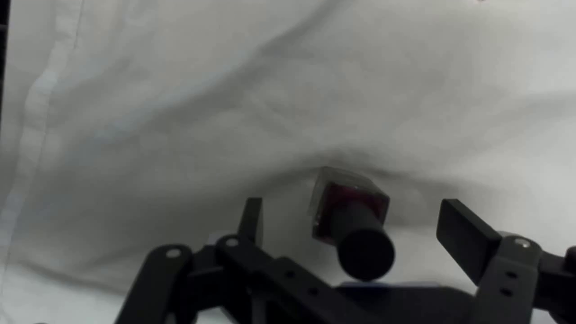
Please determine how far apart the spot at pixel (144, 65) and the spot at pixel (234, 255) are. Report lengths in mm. About 116 mm.
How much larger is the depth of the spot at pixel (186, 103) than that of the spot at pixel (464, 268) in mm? Around 36 mm deeper.
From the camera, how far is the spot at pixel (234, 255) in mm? Maybe 108 mm.
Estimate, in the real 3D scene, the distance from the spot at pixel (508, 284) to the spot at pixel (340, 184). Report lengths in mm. I'd say 64 mm.
